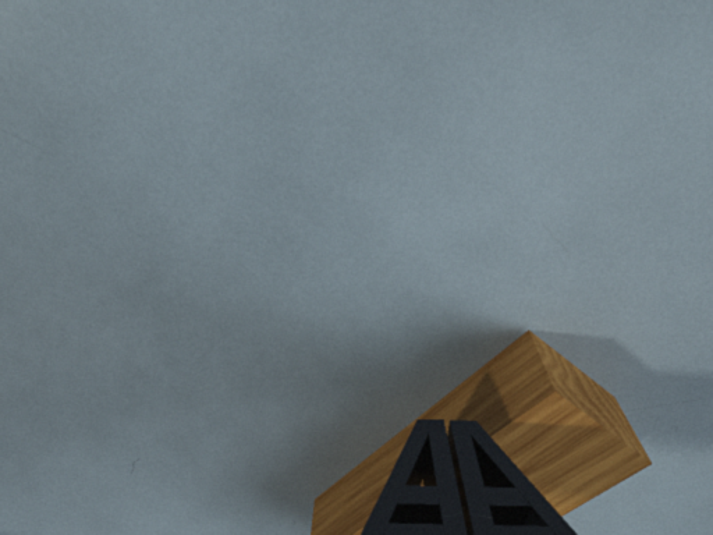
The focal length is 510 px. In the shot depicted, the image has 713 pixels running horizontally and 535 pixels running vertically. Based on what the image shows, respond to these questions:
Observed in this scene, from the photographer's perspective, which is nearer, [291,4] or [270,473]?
[291,4]

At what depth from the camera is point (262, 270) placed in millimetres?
101

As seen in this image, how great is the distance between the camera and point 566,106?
0.084 meters

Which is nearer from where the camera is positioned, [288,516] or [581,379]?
[581,379]

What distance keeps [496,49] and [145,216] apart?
0.068 metres

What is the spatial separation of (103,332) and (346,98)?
0.071 metres

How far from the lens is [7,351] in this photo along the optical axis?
113mm

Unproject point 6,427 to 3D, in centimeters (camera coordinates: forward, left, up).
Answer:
(12.5, 8.5, -3.9)

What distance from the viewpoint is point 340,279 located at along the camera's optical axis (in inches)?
3.99

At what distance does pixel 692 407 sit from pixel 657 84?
7.5cm

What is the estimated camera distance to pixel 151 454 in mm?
129

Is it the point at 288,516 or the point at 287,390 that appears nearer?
the point at 287,390

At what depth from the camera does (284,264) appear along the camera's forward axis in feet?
0.328

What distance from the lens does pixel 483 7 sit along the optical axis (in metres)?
0.077

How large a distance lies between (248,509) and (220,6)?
121 mm

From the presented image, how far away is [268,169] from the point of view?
9.0 cm

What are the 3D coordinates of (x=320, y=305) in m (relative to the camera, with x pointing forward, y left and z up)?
(0.105, 0.007, -0.008)
